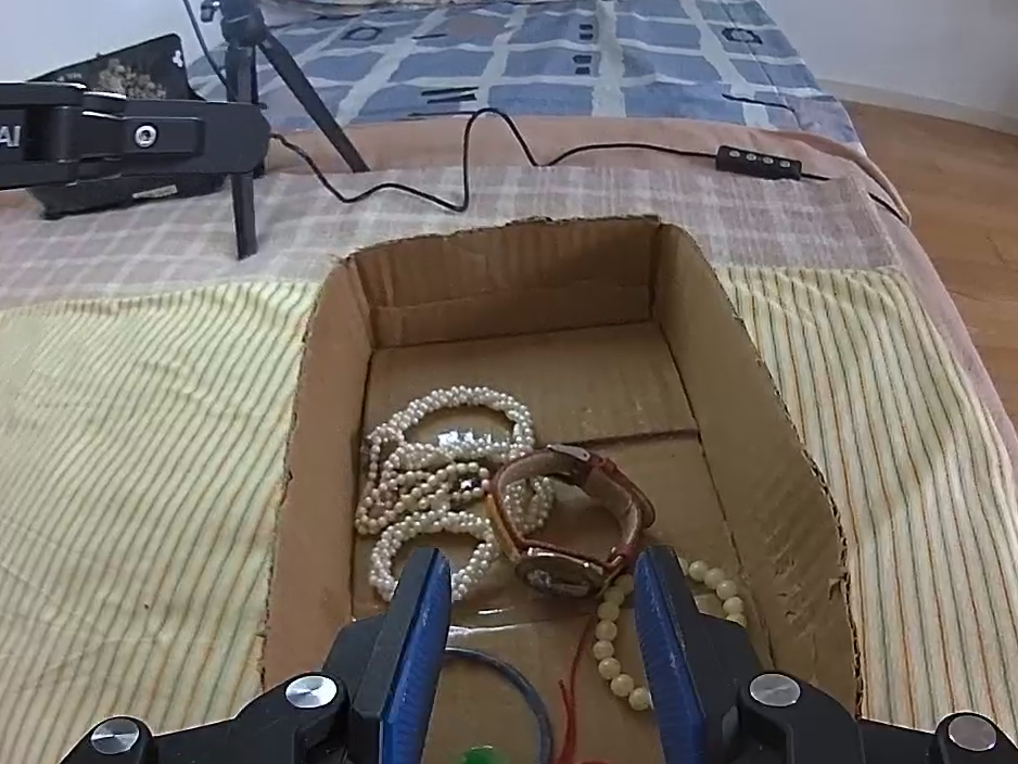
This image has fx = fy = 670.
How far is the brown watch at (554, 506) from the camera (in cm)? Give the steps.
Actual span ~ 5.9 cm
Opposite edges: (512, 461), (619, 575)
Span in the image = sqrt((619 - 512)**2 + (575 - 461)**2) = 156 px
Distance from the camera = focal length * actual span / span in the image = 670 * 5.9 / 156 = 25.3 cm
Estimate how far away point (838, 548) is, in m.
0.189
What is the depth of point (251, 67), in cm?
40.6
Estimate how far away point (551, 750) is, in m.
0.200
